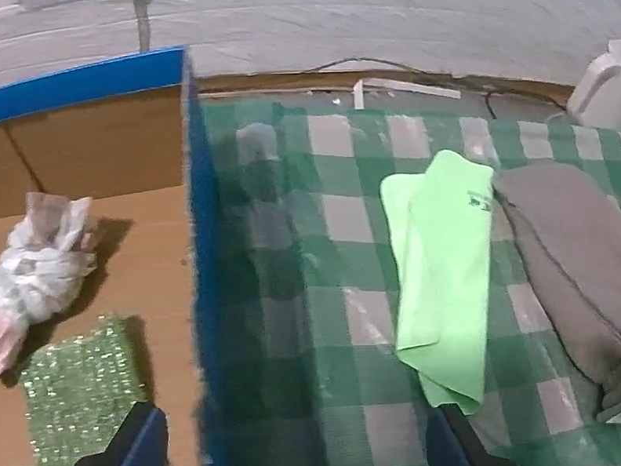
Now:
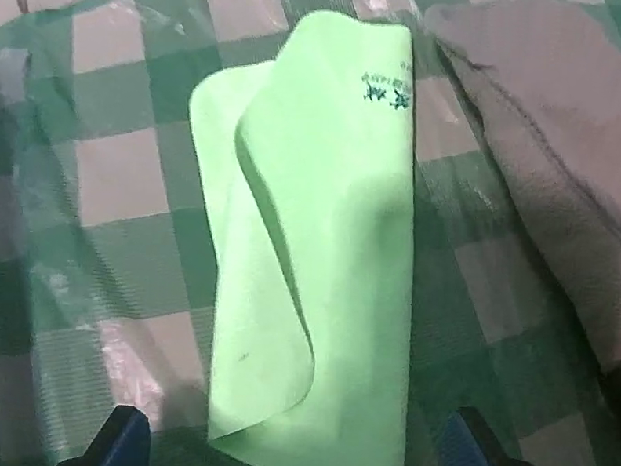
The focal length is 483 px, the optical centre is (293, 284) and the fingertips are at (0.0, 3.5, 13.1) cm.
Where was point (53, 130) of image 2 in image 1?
[307, 184]
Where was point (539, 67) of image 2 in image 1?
[552, 203]
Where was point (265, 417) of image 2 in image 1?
[422, 344]
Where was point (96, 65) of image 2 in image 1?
[326, 152]
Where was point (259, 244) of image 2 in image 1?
[423, 264]
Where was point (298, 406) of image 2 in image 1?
[435, 344]
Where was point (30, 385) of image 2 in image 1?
[294, 315]
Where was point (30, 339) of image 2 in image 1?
[299, 290]
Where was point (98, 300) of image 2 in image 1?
[341, 276]
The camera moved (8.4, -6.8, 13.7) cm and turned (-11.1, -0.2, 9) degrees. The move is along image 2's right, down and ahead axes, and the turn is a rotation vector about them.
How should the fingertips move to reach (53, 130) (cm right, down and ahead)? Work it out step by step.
Match in image 1: (307, 184)
Lens distortion: too large to triangulate
Depth by eye ~ 15.9 cm
Right of the camera ~ -9.0 cm
Down from the camera ~ -5.8 cm
From the fingertips = (right, down, depth) - fingertips = (-9.0, -5.8, 15.9) - (0.0, 3.5, 13.1) = (-9.0, -9.3, 2.8) cm
If I closed now, would that point be between the fingertips? no
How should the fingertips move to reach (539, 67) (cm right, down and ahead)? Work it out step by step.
Match in image 1: (552, 203)
Lens distortion: too large to triangulate
Depth by eye ~ 15.5 cm
Right of the camera ~ 9.5 cm
Down from the camera ~ -8.3 cm
From the fingertips = (right, down, depth) - fingertips = (9.5, -8.3, 15.5) - (0.0, 3.5, 13.1) = (9.5, -11.8, 2.4) cm
If I closed now, would that point be between the fingertips? no
